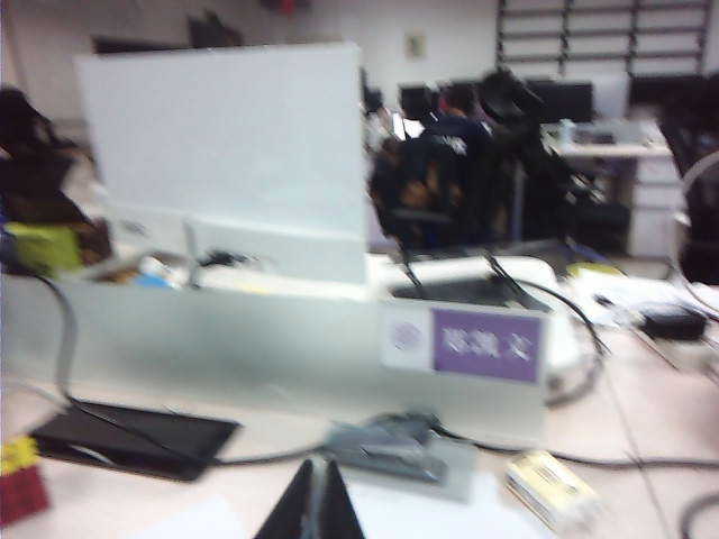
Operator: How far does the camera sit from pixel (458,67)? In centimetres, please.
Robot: Estimated at 604.8 cm.
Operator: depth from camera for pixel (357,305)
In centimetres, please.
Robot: Estimated at 60.3 cm.
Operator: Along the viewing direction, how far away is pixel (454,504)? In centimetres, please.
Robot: It's roughly 52.0 cm from the lens.
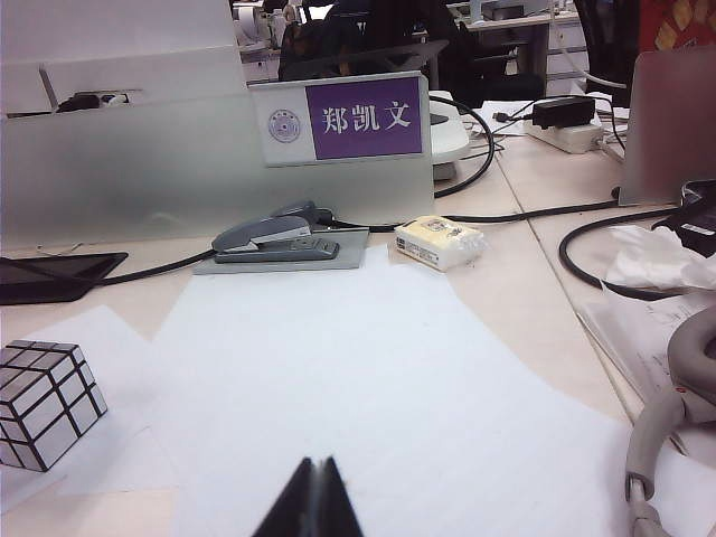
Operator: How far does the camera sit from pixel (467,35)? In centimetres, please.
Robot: Estimated at 328.6 cm.
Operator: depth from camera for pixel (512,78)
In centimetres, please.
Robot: Estimated at 326.9 cm.
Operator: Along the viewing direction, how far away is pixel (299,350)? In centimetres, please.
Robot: It's roughly 40.3 cm from the lens.
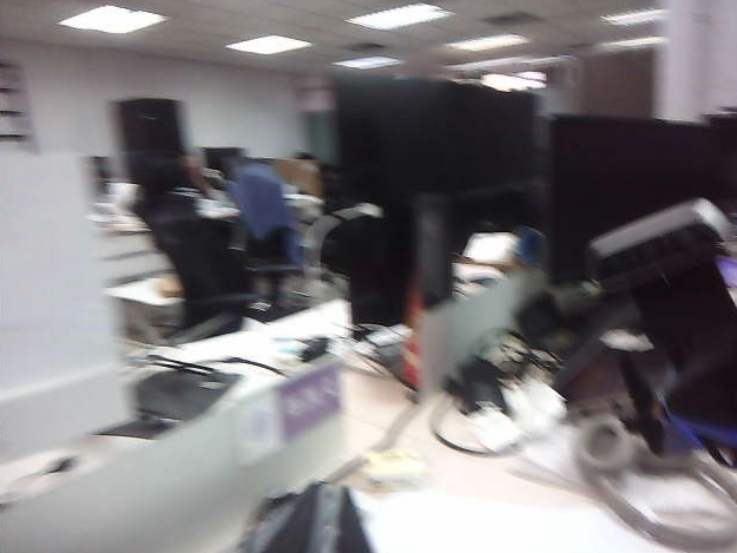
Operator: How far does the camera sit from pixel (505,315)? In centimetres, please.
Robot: Estimated at 116.5 cm.
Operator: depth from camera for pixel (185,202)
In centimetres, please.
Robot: Estimated at 219.1 cm.
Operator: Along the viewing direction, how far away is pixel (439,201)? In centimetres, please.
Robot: It's roughly 106.5 cm from the lens.
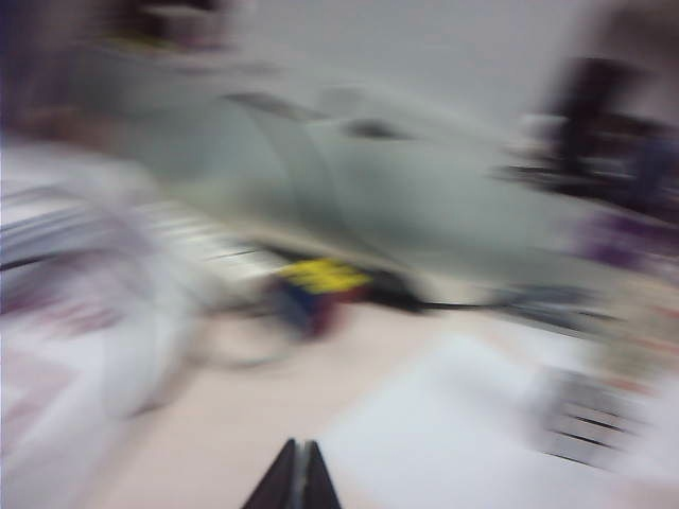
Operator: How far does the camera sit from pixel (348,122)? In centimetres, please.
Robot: Estimated at 80.8 cm.
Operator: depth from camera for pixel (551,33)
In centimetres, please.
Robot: Estimated at 72.4 cm.
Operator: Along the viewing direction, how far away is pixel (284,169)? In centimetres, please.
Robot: It's roughly 65.4 cm from the lens.
